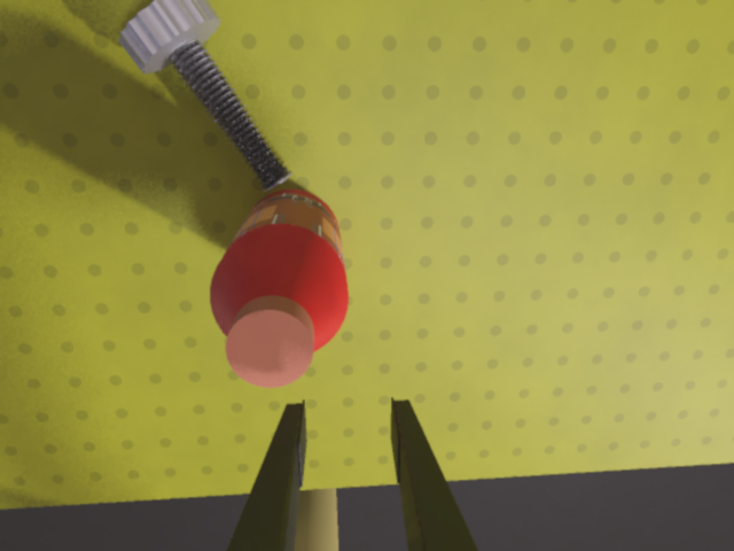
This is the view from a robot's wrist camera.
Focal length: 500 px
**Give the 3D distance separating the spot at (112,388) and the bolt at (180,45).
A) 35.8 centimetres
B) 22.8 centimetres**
B

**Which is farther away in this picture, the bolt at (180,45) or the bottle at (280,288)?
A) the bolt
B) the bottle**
A

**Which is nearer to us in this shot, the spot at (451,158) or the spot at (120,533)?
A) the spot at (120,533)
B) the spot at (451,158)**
B

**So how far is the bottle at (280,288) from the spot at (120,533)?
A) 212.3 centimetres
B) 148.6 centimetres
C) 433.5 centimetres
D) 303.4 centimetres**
B

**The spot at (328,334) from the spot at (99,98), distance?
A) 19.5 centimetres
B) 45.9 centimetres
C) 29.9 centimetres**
A

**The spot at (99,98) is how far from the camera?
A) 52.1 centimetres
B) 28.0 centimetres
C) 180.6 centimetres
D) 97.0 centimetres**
B

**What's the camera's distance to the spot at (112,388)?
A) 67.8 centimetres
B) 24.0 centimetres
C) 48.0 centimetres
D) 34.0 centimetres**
D

